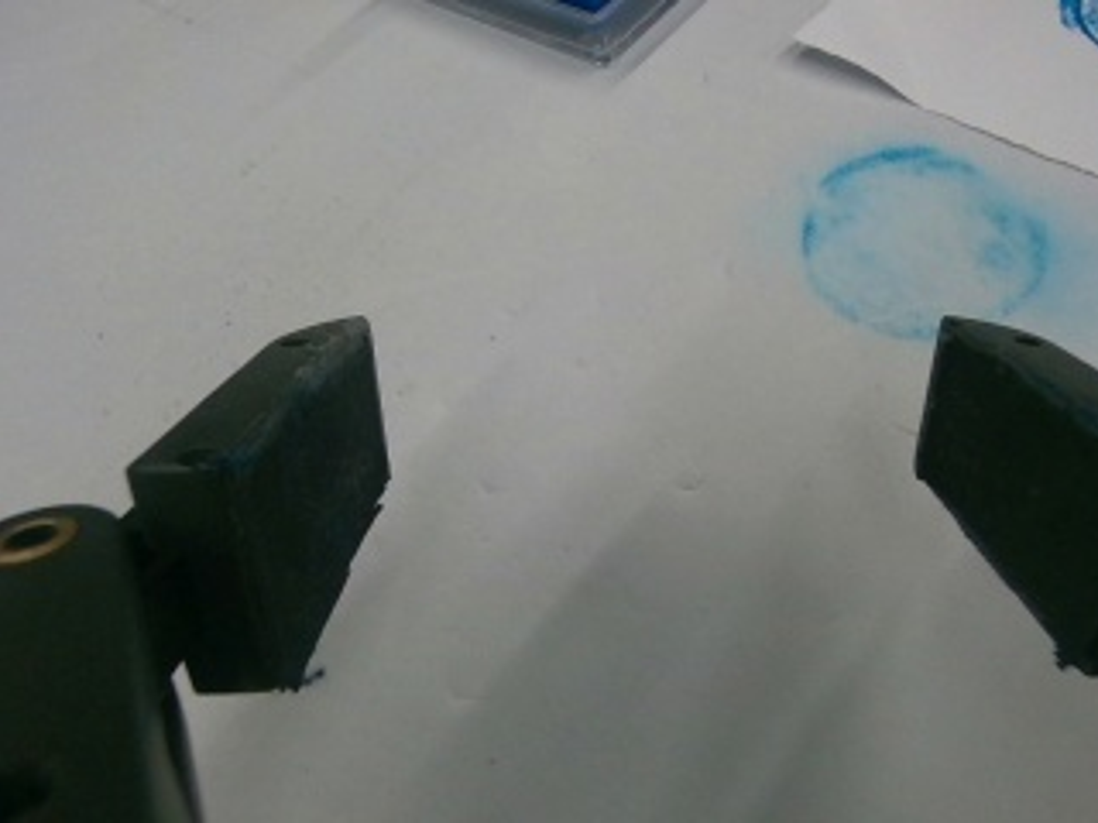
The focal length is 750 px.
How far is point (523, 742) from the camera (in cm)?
11.5
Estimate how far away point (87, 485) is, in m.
0.154
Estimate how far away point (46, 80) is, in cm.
24.1
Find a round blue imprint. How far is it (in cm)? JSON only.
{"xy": [924, 248], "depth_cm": 14.6}
